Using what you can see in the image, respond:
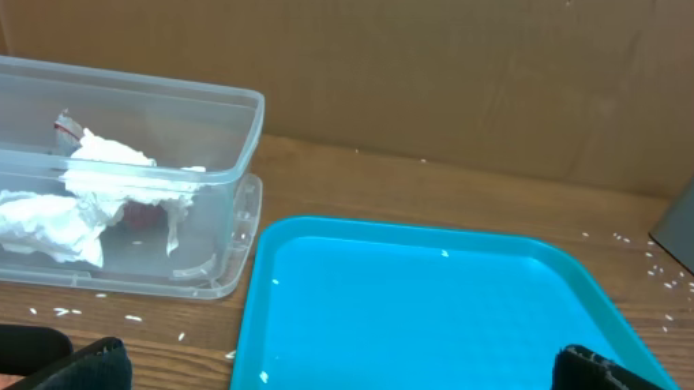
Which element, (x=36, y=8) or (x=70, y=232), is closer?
(x=70, y=232)

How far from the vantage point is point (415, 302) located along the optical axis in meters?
0.356

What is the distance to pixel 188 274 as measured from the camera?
1.099ft

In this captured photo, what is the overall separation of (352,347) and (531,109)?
42.9 cm

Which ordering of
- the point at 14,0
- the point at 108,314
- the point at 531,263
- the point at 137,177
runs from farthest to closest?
the point at 14,0
the point at 531,263
the point at 108,314
the point at 137,177

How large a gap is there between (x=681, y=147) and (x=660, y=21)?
18.3 cm

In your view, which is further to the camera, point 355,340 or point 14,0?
point 14,0

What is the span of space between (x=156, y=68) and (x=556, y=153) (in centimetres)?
55.2

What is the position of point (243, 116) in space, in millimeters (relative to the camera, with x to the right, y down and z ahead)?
(-102, -77, 436)

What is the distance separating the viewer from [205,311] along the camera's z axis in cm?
31.8

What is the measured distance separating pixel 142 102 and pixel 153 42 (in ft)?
0.573

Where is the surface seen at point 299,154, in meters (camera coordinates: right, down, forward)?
(-0.062, -0.052, 0.574)

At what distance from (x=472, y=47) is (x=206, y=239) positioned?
0.406 m

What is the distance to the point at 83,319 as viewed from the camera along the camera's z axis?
11.52 inches

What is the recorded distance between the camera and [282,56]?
1.852 ft

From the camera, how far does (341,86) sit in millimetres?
581

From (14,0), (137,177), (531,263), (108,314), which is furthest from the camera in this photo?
(14,0)

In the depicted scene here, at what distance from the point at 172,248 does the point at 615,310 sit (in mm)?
360

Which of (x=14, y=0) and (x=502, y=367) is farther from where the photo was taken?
(x=14, y=0)

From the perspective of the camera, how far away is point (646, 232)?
0.542 m

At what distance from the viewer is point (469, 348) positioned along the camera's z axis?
322mm

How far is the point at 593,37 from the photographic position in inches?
21.31

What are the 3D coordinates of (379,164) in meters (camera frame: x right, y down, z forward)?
(0.043, -0.040, 0.589)
